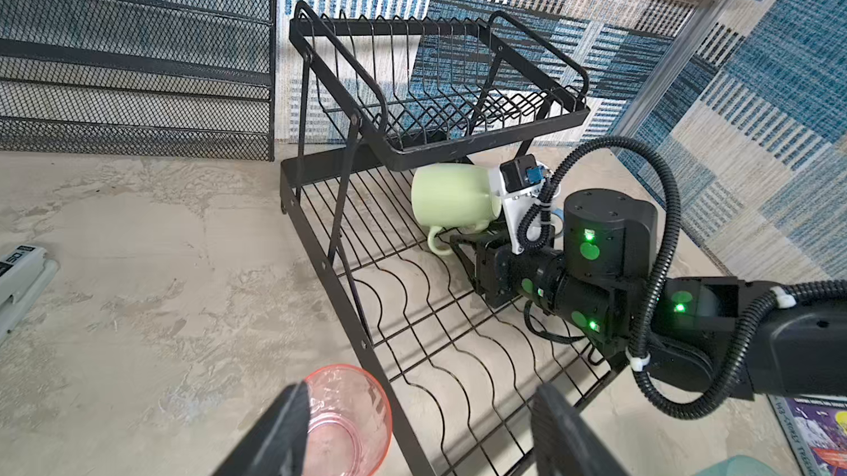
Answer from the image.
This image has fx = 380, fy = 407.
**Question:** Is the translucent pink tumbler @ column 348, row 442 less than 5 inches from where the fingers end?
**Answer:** No

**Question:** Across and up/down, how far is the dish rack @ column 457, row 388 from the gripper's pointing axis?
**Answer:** 39 millimetres to the right; 283 millimetres down

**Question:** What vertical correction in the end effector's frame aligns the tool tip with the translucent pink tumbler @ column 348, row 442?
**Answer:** 275 millimetres down

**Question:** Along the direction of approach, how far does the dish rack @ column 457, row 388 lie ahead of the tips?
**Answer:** 217 millimetres

